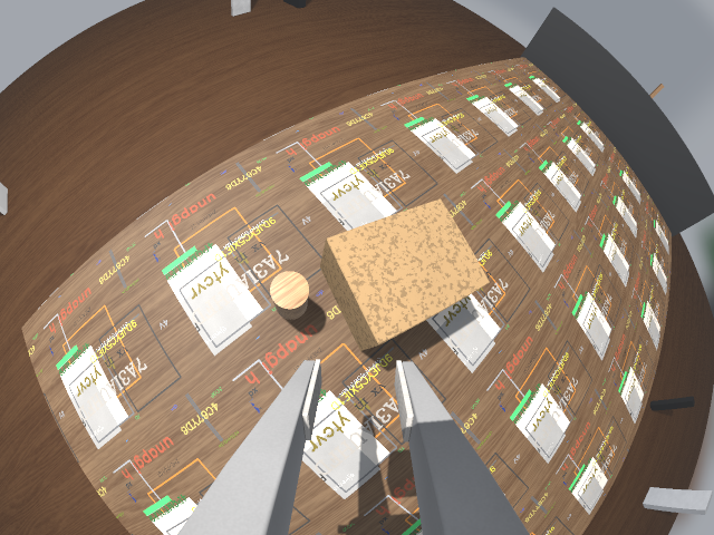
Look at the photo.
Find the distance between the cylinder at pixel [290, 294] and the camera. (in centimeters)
21.8 centimetres
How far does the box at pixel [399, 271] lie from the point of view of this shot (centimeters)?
22.4 centimetres
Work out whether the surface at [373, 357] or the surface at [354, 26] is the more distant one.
the surface at [354, 26]
